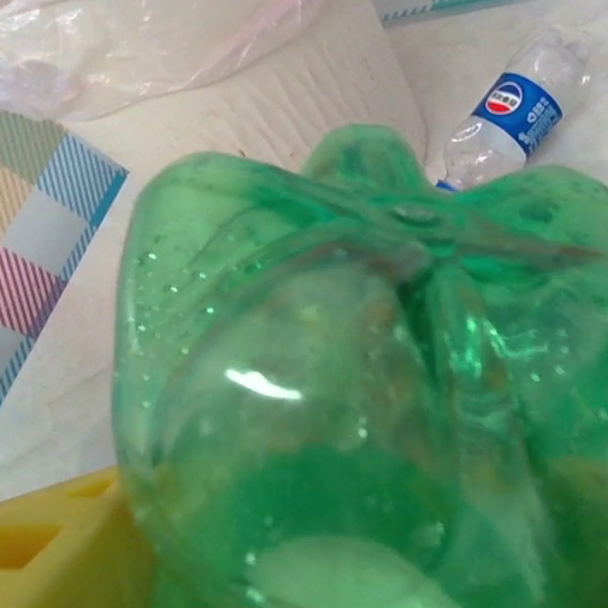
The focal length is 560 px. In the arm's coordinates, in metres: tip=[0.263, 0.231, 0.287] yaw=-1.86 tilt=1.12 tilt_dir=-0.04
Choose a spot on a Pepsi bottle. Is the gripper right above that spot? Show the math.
Pepsi bottle: pixel (543, 80)
Where the gripper would land: (591, 603)
Gap right in the image ≈ 0.057 m, ignoring height (the point only appears left of the landing spot because of the viewpoint)
Gap up in the image ≈ 0.326 m
Image right, in the arm's axes = (cos(yaw), sin(yaw)) = (cos(-1.86), sin(-1.86)) = (-0.285, -0.958)
Image up, in the arm's axes = (-sin(yaw), cos(yaw)) = (0.958, -0.285)
Move = gap right × image right + gap up × image up = 0.057 × (-0.285, -0.958) + 0.326 × (0.958, -0.285) = (0.296, -0.148) m
Target = tip + move = (0.263, 0.231) + (0.296, -0.148) = (0.559, 0.083) m
Distance to move = √(0.296² + (-0.148)²) = 0.331 m
Lined up (within 0.02 m)? 0.331 ≥ 0.02, so no
